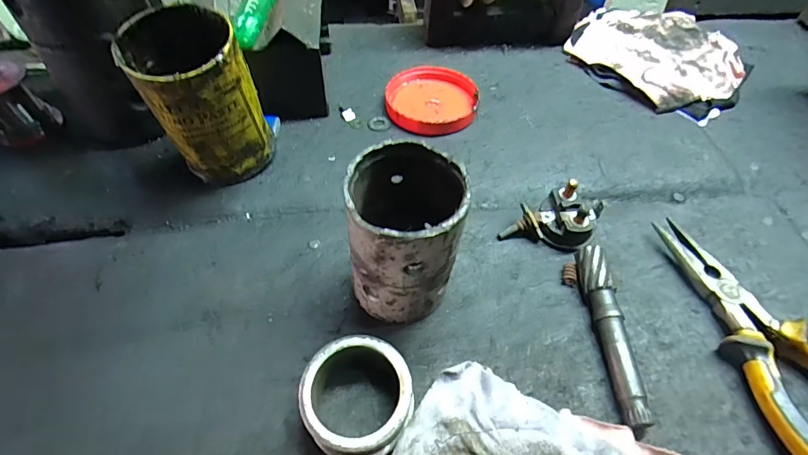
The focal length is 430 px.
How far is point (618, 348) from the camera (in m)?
0.274
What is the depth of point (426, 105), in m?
0.414
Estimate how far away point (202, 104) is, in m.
0.295
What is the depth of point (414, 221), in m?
0.238
